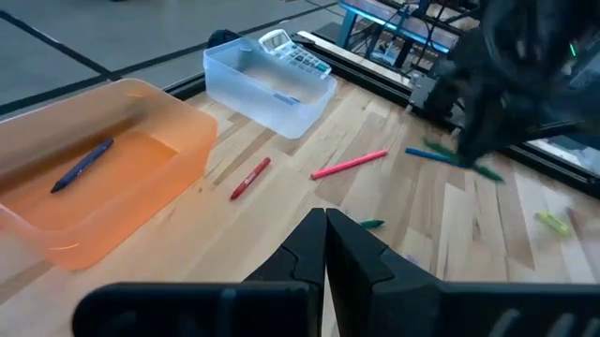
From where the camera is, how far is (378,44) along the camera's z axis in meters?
2.734

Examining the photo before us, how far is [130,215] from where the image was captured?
0.250 meters

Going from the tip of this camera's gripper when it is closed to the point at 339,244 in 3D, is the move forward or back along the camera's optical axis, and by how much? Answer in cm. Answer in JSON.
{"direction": "back", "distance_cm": 3.0}

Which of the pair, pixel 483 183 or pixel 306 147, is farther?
pixel 483 183

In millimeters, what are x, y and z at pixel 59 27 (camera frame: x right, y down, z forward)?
(-1704, -1009, 2112)

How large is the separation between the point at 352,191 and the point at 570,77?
242 millimetres

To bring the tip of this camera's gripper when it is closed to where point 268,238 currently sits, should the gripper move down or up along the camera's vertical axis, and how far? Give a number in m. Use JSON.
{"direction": "down", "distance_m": 0.049}

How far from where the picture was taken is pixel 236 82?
0.427 meters

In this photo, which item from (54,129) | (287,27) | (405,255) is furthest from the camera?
(287,27)

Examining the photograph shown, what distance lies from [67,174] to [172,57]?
7.371ft

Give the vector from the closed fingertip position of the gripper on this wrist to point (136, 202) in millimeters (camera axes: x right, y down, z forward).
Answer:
(-145, 7, 137)

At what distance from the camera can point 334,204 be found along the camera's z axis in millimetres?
372

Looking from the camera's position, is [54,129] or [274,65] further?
[274,65]

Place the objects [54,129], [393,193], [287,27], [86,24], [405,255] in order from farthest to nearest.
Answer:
[287,27]
[86,24]
[393,193]
[405,255]
[54,129]

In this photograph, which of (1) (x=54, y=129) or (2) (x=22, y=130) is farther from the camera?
(1) (x=54, y=129)

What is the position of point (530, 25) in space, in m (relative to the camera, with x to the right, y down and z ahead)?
(0.209, -0.133, 0.275)

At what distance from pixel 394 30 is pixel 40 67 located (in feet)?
6.500

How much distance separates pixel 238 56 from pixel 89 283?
15.95 inches

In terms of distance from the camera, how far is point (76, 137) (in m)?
0.307

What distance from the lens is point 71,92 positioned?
1.658 m

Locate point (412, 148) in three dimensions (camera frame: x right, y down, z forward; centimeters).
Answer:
(19.0, -3.9, 52.0)

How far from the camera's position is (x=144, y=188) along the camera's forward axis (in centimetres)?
24.6

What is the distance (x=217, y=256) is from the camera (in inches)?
10.92

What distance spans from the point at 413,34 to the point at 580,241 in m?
1.290

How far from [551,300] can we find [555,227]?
57.3 centimetres

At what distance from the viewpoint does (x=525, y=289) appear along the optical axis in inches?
1.39

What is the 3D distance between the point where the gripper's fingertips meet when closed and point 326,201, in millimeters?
263
